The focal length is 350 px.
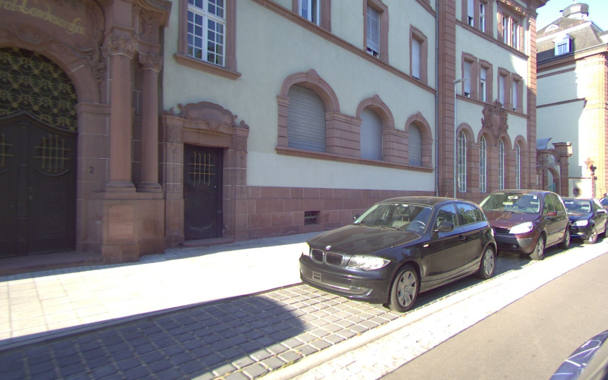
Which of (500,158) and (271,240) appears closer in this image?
(271,240)

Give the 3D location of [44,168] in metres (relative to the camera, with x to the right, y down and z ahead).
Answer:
(-4.97, -0.39, 6.58)

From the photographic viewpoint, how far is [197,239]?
8717 mm

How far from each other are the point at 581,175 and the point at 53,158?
4017 cm

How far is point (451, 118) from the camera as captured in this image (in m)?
19.0

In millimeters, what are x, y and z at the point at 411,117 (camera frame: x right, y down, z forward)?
(5087, -3317, 16661)

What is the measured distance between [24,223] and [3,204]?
467 mm

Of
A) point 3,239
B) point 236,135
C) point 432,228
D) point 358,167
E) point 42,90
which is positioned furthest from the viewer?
point 358,167

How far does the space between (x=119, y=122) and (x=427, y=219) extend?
5705 mm

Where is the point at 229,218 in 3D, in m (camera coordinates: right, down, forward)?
(-1.98, 0.74, 9.25)

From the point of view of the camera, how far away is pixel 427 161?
60.2 feet

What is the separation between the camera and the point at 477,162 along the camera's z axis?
20.8 meters

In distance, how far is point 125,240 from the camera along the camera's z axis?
6.44m

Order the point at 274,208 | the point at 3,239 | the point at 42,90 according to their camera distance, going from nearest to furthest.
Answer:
the point at 3,239, the point at 42,90, the point at 274,208

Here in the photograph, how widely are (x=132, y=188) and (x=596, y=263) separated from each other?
10147 mm

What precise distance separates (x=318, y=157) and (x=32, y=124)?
25.4 feet

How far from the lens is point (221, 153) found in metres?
9.33

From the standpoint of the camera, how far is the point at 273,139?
10.3 m

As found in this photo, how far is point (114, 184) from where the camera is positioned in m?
6.43

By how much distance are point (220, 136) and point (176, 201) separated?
6.74 ft

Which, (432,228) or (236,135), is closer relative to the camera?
(432,228)

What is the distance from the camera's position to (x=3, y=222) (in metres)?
6.10
